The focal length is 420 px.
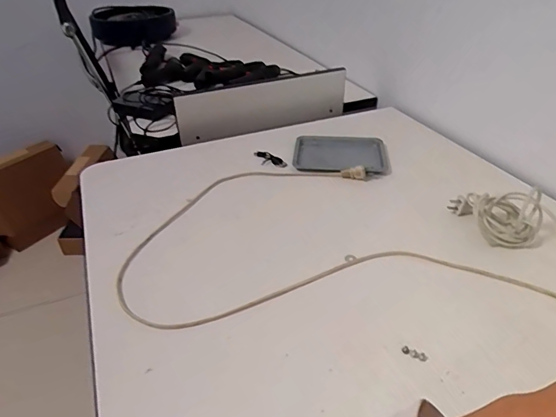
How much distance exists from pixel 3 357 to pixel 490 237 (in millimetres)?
1492

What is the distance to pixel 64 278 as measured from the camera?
1.616 m

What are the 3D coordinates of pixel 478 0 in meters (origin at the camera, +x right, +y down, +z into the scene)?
(0.418, -0.435, 0.879)

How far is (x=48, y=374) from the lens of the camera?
1390mm

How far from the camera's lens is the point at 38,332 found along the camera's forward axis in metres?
1.414

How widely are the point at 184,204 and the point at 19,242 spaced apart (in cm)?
130.1

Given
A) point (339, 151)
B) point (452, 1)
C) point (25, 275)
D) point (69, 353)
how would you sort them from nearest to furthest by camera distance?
1. point (339, 151)
2. point (452, 1)
3. point (69, 353)
4. point (25, 275)

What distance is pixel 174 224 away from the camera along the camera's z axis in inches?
24.55

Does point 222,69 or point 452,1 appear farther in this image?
point 222,69

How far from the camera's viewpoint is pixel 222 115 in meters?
0.914

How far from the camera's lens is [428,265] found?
1.769 feet

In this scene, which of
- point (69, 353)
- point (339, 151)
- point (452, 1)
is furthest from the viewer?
point (69, 353)

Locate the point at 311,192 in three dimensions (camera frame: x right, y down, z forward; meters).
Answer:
(0.054, -0.026, 0.681)

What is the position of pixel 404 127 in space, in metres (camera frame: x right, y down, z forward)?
(0.258, -0.165, 0.859)

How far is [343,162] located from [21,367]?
127.7 cm

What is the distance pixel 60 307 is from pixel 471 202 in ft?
4.456

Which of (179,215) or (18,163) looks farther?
(18,163)

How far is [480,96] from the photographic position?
40.74 inches

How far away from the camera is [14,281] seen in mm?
1606

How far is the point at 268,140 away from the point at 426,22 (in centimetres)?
44.3

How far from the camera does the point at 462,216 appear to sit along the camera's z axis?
0.627 m

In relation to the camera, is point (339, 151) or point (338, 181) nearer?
point (338, 181)

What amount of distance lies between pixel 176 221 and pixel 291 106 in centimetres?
45.0
